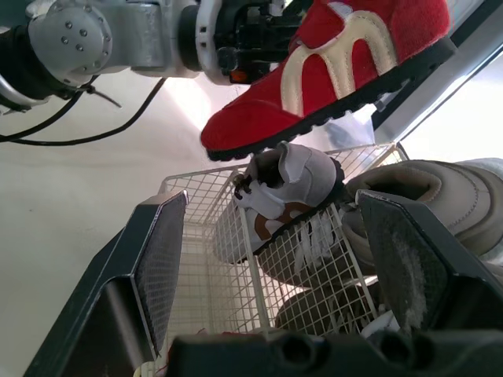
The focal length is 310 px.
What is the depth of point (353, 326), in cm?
24.7
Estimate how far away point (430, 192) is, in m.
0.18
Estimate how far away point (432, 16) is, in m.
0.13
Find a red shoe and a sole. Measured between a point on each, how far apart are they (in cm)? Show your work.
Red shoe: pixel (355, 49), depth ≈ 14.8 cm
Sole: pixel (416, 68), depth ≈ 14.1 cm
Difference across the image ≈ 2.9 cm
Depth difference = 14.8 - 14.1 = 0.7 cm
Distance = sqrt(difference across the image^2 + depth difference^2) = sqrt(2.9^2 + 0.7^2) = 3.0 cm
